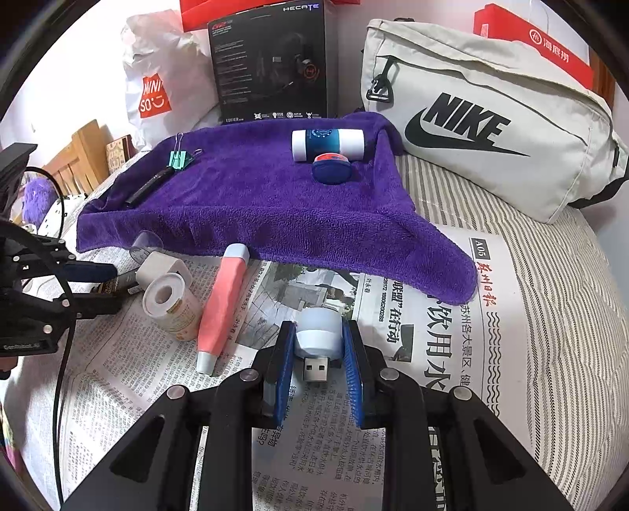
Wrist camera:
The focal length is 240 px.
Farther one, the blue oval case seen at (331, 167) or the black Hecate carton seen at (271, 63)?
The black Hecate carton

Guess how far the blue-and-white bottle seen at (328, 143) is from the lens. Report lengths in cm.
22.4 cm

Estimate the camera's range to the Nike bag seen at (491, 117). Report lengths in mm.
163 mm

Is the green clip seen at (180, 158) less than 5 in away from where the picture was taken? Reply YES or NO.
NO

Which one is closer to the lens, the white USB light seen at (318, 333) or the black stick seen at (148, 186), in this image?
The white USB light

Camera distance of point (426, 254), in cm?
12.6 cm

